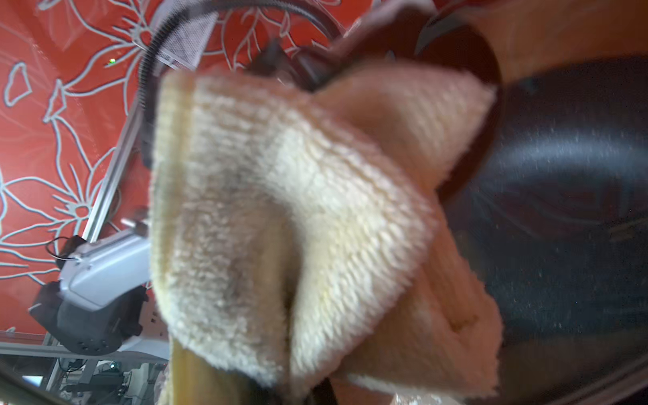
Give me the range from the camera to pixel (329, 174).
It's 54 mm away.
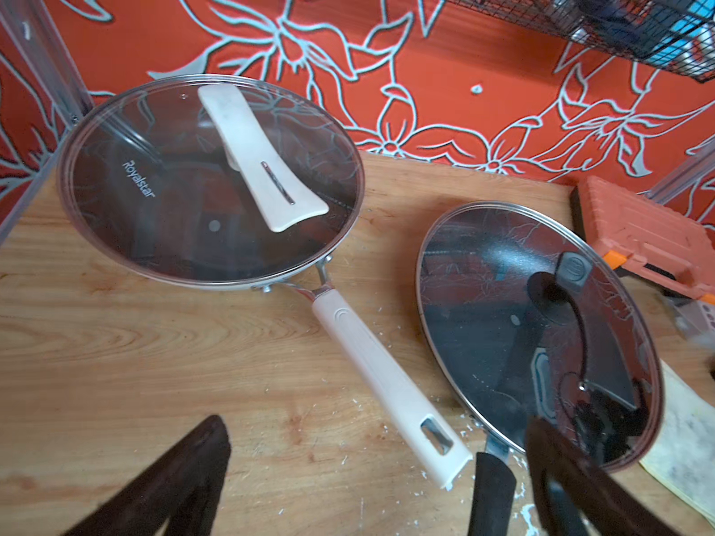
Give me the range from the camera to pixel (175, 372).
It's 320 mm away.
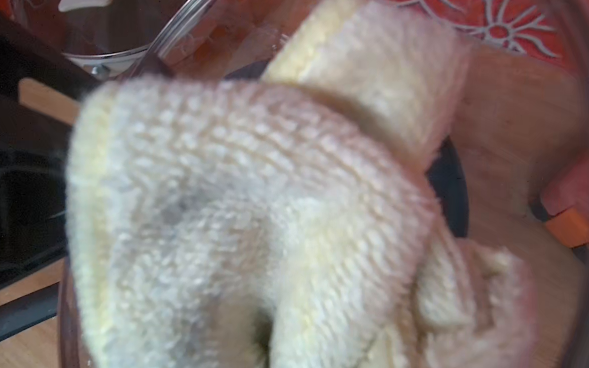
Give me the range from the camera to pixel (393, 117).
It's 64 mm away.
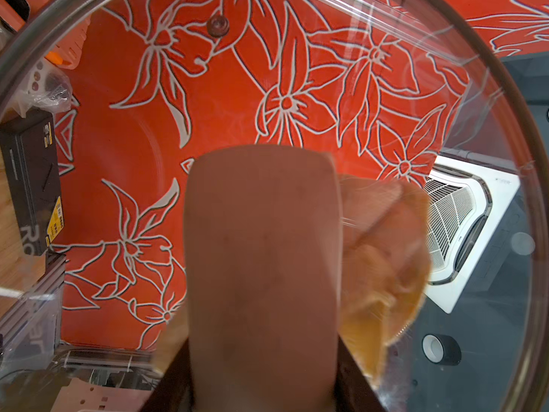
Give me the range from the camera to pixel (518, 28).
It's 505 mm away.
